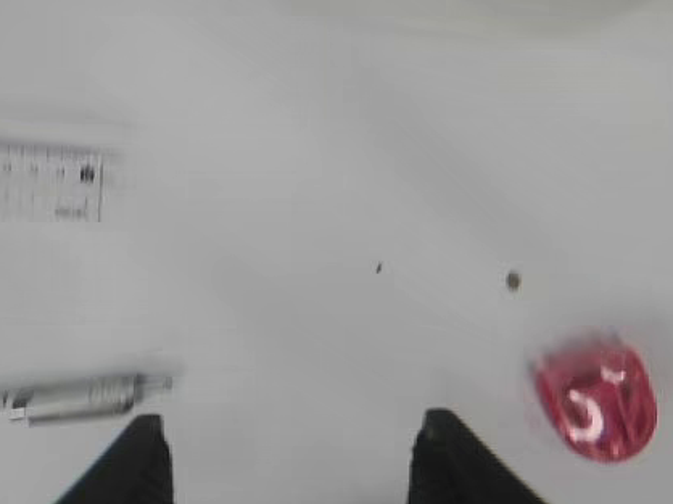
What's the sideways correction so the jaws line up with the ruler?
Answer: Left by 9.2 centimeters
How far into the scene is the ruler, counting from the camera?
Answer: Around 30.4 centimeters
